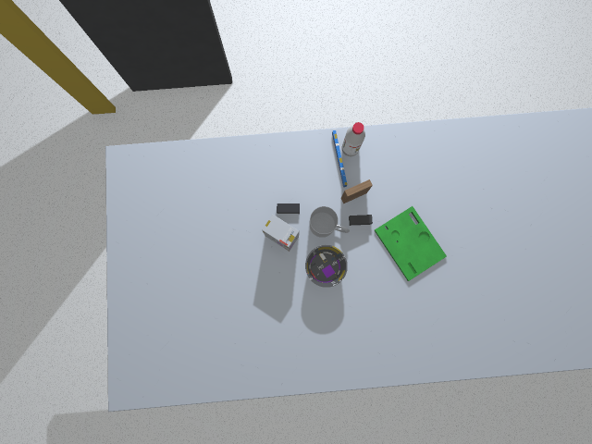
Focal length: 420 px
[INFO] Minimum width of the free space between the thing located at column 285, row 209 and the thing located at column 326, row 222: 3.6 centimetres
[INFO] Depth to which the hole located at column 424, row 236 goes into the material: 0.5 centimetres
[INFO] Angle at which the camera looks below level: 81°
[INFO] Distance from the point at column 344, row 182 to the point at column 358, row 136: 15.5 centimetres
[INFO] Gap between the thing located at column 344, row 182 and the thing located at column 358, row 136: 1.0 centimetres
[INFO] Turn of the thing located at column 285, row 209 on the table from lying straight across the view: 1°
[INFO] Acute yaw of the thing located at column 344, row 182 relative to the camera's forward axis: 11°
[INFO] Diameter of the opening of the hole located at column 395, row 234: 2.3 centimetres
